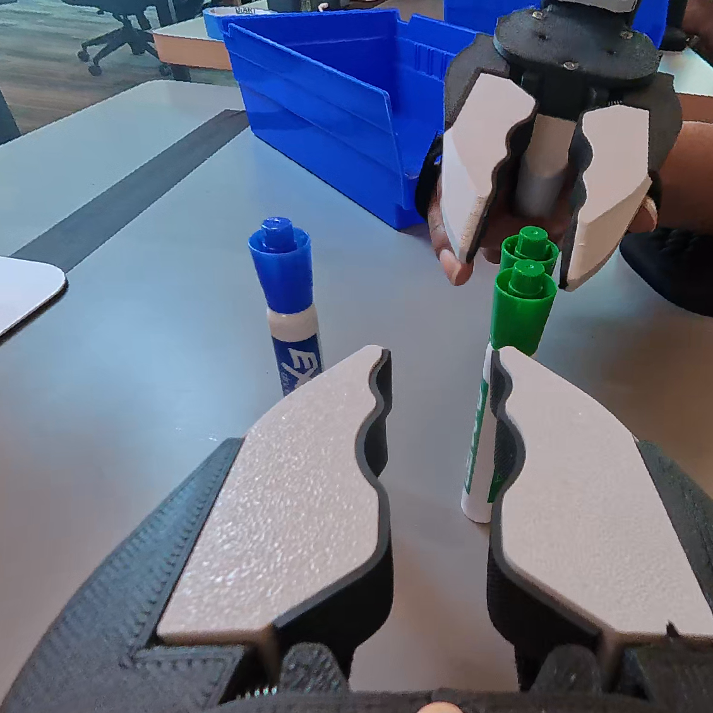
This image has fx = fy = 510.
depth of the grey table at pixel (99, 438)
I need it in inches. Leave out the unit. 10.4
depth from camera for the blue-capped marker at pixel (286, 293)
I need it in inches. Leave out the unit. 6.7
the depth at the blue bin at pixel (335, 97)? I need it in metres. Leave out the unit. 0.404
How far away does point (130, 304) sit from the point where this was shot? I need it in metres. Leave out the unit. 0.351
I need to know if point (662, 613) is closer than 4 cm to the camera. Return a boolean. false
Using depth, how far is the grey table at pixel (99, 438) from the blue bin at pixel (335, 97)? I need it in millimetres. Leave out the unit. 292
